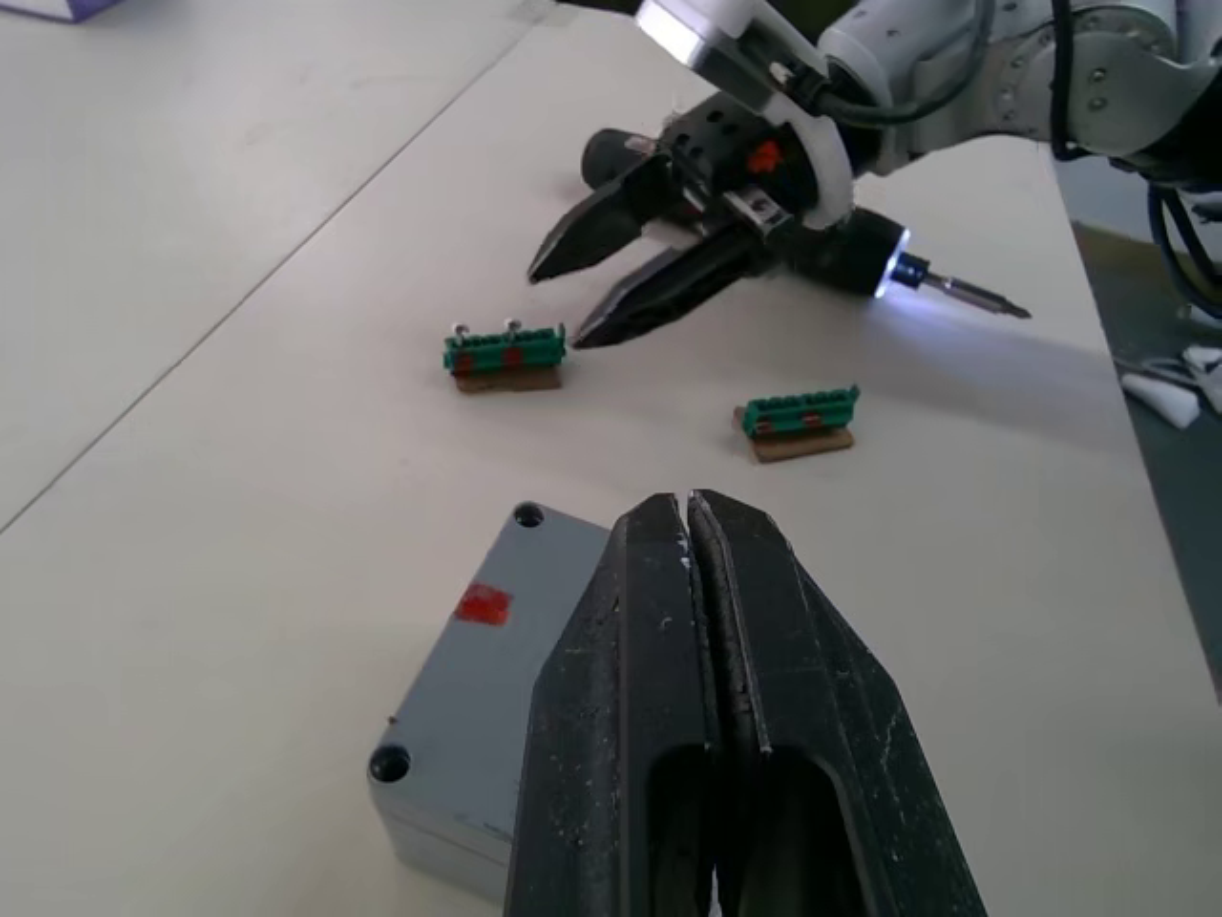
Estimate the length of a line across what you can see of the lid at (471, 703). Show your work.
Physical span: about 7.9 cm
Endpoints: (431, 833), (533, 503)
Apparent span = sqrt((533 - 431)^2 + (833 - 503)^2) = 345 px
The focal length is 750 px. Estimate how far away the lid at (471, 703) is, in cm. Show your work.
Distance = focal length * physical span / apparent span = 750 * 7.9 / 345 = 17.2 cm
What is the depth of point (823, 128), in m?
0.263
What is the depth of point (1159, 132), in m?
0.271
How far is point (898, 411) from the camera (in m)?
0.328
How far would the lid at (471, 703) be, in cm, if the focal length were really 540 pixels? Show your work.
Distance = focal length * physical span / apparent span = 540 * 7.9 / 345 = 12.4 cm
